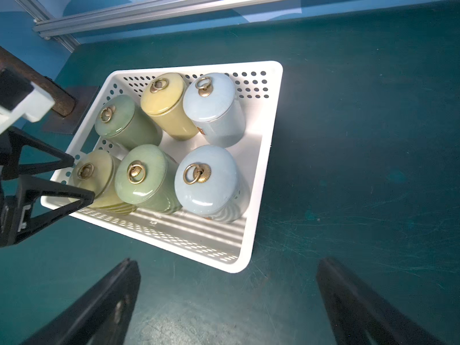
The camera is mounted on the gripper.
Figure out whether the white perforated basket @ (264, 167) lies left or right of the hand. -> right
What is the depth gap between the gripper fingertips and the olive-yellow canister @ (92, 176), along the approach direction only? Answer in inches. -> 7.0 in
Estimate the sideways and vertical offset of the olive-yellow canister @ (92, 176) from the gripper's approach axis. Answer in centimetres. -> 19.3 cm to the left; 5.1 cm down
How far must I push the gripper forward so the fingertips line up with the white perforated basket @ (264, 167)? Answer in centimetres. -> 13.9 cm
